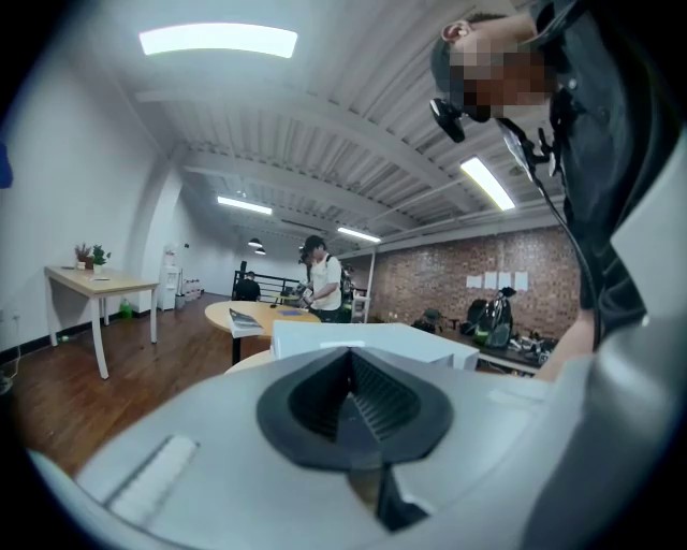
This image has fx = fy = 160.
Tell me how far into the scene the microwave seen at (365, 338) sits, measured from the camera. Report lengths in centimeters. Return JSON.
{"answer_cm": 34.4}
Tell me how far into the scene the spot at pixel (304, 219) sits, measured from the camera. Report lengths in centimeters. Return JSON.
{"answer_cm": 423.5}
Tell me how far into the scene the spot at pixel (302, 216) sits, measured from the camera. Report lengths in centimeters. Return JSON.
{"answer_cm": 419.4}
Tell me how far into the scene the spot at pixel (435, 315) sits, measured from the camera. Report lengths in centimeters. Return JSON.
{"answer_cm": 288.2}
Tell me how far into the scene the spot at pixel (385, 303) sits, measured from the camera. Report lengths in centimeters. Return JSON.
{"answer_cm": 440.4}
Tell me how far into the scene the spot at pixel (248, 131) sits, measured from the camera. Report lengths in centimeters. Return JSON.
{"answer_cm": 155.2}
